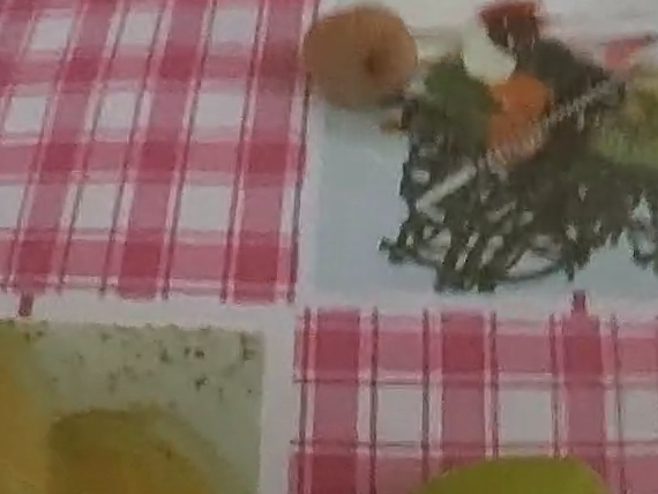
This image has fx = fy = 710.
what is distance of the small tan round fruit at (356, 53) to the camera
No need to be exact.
approximately 15 centimetres
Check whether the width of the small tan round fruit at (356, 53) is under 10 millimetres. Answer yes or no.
no
